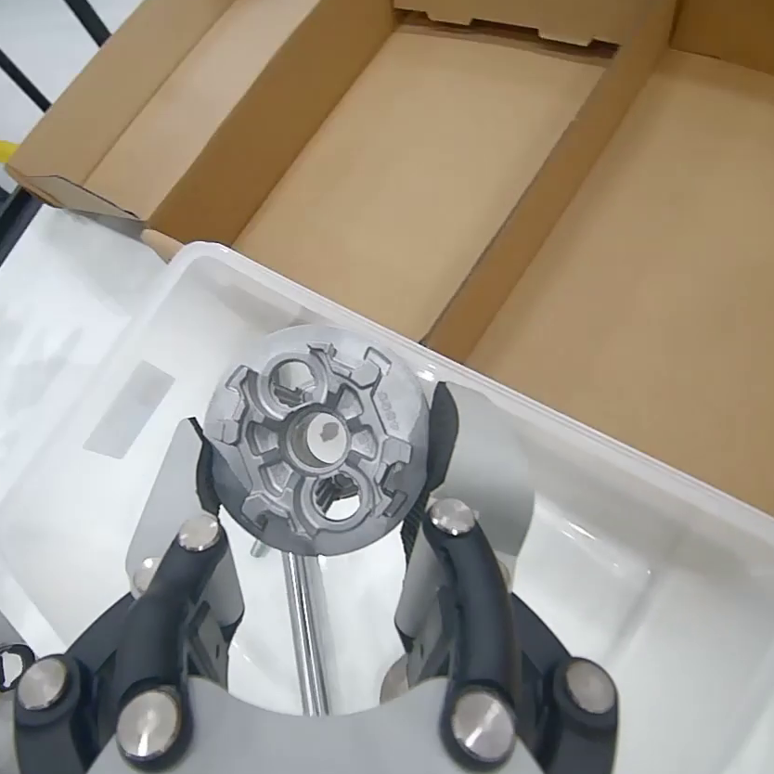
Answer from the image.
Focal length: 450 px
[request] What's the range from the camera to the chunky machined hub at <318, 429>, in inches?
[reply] 4.4 in
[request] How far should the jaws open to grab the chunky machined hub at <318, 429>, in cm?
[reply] 5.2 cm
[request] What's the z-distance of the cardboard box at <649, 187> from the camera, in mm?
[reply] 271 mm
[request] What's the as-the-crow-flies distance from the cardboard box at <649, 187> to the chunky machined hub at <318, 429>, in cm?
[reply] 29.5 cm
